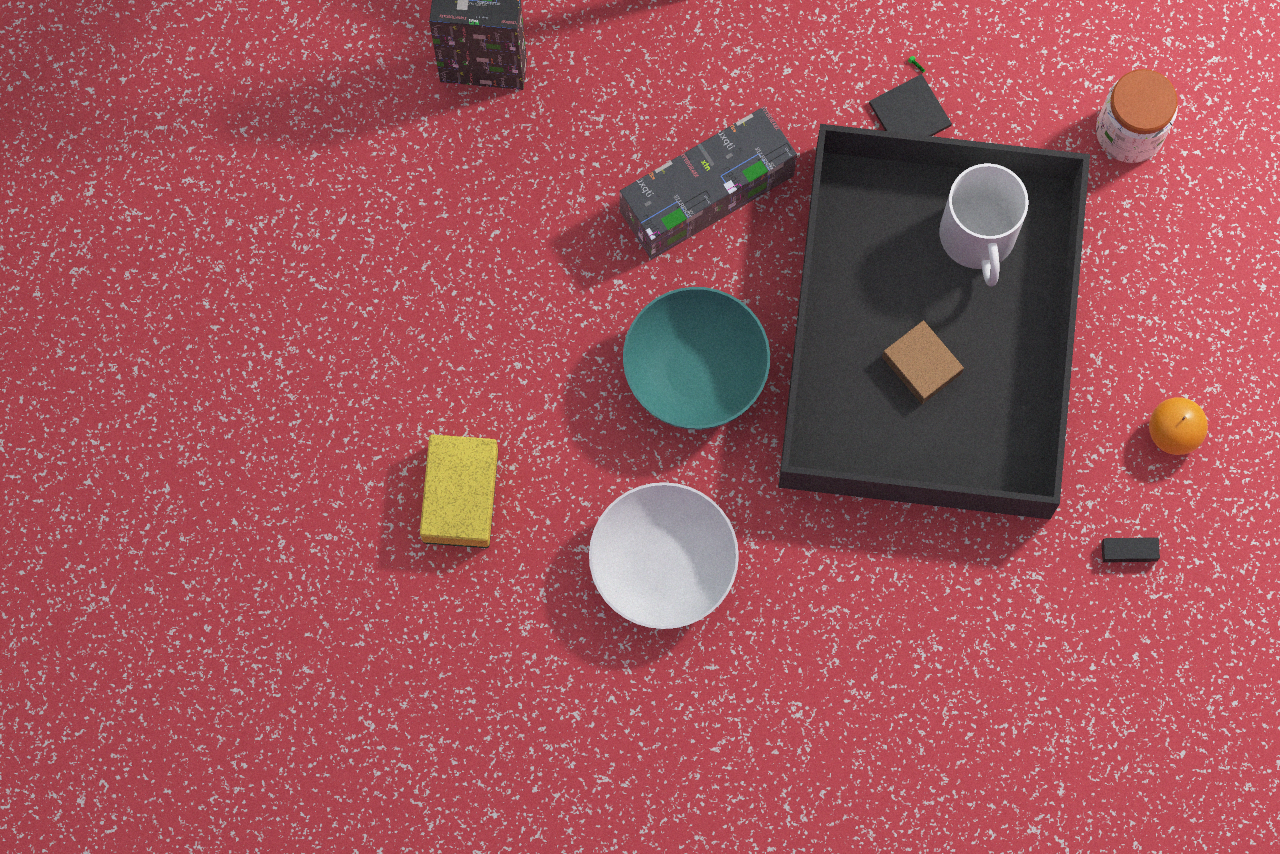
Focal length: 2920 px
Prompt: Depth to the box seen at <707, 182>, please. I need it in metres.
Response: 3.22 m

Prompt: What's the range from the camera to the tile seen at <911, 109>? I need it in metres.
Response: 3.31 m

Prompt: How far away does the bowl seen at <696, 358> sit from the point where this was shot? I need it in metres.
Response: 3.24 m

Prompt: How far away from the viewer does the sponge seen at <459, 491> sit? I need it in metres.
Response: 3.16 m

